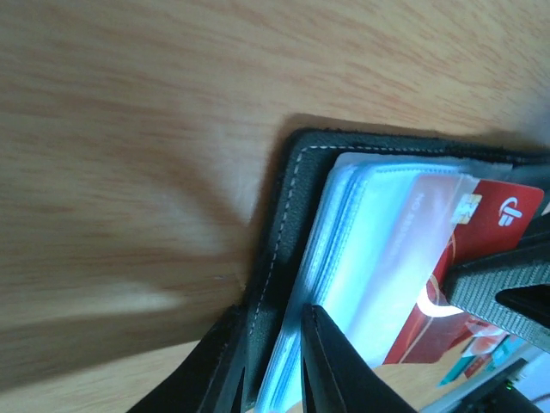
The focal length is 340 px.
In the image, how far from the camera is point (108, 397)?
87 millimetres

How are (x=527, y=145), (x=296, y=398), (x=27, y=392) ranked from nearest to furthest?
(x=27, y=392), (x=296, y=398), (x=527, y=145)

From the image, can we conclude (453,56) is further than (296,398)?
No

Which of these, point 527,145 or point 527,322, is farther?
point 527,145

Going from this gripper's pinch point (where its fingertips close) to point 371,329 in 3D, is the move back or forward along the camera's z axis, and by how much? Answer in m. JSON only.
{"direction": "forward", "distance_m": 0.024}

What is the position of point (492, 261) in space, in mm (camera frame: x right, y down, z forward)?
(77, 20, 116)

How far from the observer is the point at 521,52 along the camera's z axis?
101 mm

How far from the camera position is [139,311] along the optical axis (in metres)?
0.077

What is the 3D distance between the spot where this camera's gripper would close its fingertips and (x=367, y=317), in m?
0.038

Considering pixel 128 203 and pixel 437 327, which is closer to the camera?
pixel 128 203

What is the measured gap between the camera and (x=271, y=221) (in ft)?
0.272

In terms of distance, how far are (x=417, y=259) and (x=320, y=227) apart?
0.154 feet

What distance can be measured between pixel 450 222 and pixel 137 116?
100 mm

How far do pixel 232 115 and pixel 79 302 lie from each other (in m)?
0.049

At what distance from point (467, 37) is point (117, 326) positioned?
11.2 centimetres

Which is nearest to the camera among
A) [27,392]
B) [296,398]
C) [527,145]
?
[27,392]

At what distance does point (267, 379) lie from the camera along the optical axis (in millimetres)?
107

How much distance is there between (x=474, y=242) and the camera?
0.118 metres

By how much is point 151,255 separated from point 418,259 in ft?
0.277

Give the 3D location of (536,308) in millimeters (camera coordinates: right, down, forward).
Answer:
(93, 37, 117)

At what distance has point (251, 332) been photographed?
3.80 inches

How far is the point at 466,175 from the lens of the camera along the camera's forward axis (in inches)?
4.15

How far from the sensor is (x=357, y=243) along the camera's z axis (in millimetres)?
92

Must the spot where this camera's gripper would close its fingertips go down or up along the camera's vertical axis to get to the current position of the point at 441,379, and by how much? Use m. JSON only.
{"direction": "down", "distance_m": 0.126}

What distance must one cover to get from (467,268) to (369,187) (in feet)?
0.208

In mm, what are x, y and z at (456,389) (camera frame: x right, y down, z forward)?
(209, 209, 377)

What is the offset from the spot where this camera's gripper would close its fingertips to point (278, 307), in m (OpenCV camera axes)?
(0.001, -0.004, 0.000)
